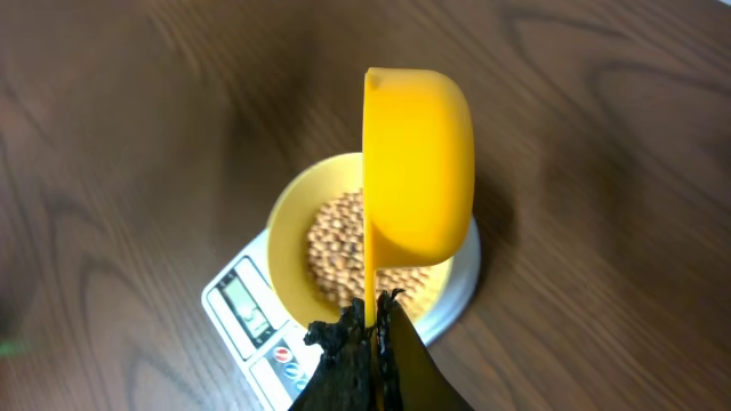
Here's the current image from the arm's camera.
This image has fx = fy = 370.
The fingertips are 20 cm off the table.
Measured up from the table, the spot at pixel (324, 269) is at 5 cm.
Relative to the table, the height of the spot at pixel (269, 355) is 2 cm.
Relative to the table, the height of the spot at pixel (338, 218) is 5 cm.
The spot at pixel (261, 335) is 2 cm above the table.
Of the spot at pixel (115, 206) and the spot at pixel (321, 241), the spot at pixel (321, 241) is higher.
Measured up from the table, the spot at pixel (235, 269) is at 2 cm.
